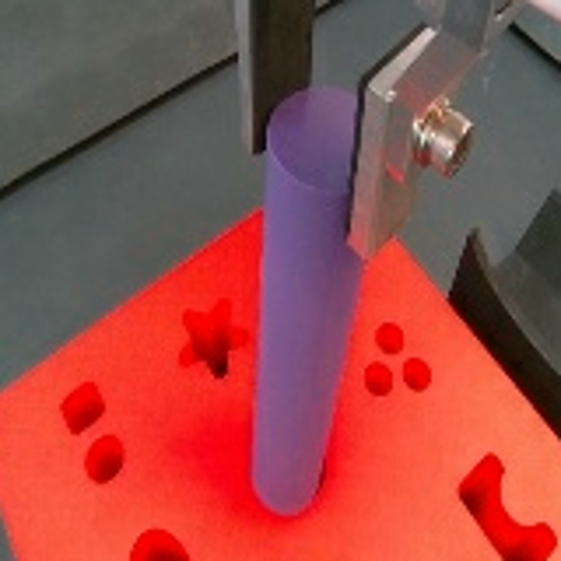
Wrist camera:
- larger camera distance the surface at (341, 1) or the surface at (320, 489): surface at (341, 1)
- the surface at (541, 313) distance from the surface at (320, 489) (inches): 7.3
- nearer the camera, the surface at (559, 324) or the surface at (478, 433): surface at (478, 433)
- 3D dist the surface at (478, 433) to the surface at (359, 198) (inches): 6.9
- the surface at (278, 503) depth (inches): 9.5
